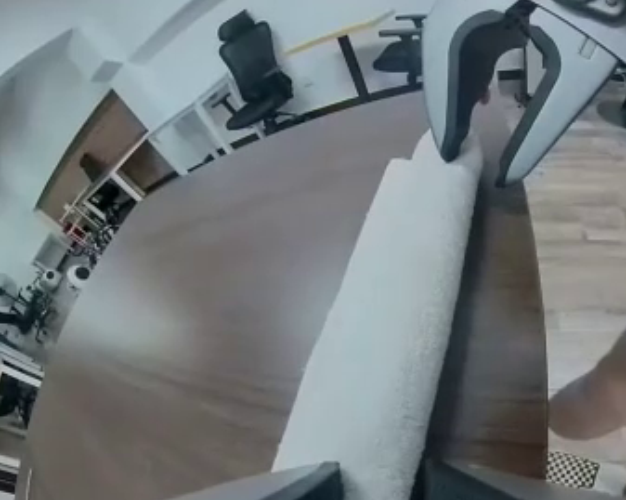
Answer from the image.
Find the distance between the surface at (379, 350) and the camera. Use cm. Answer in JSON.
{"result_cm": 12.1}
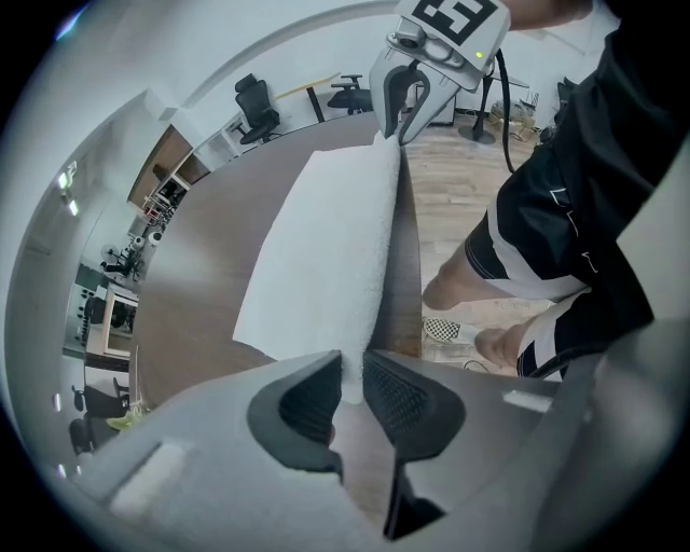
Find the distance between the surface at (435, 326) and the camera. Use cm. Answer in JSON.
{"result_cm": 75.7}
